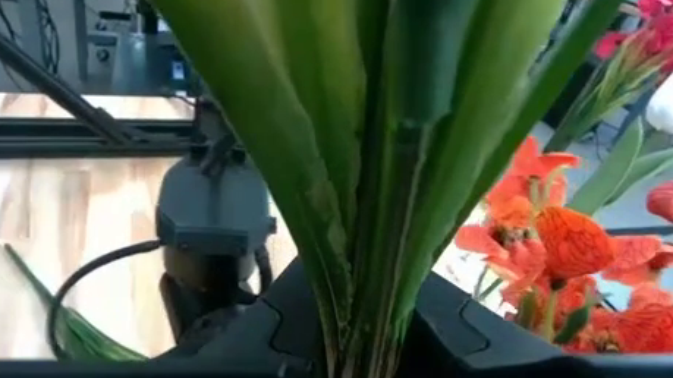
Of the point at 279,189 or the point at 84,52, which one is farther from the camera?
the point at 84,52

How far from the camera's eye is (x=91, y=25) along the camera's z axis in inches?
98.70

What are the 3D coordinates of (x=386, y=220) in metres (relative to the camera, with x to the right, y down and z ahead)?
(0.006, 0.004, 0.064)

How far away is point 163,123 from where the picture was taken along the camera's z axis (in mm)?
681

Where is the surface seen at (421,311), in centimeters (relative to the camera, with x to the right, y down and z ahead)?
(1.3, 1.8, 7.3)

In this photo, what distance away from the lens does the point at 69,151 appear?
0.595 meters

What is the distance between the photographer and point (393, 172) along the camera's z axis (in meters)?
0.060

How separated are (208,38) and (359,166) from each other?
2.5 cm

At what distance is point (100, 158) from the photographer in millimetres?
608

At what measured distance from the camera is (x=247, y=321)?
0.068m

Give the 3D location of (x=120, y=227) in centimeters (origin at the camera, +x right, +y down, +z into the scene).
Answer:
(-23.7, 4.2, 51.5)

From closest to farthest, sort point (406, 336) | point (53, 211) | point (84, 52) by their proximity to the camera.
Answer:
1. point (406, 336)
2. point (53, 211)
3. point (84, 52)

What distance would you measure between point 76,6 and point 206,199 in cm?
266.4

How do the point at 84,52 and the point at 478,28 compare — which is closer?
the point at 478,28

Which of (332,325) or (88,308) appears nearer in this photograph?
(332,325)

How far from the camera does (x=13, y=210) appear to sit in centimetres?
50.0

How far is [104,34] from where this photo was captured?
257.5 cm

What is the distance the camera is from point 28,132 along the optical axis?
1.971 ft

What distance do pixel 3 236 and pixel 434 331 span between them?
532mm

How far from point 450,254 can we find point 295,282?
1.718 ft

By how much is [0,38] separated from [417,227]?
58.9 centimetres

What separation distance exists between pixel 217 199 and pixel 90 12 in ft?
8.960

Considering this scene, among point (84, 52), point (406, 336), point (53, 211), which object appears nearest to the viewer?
point (406, 336)
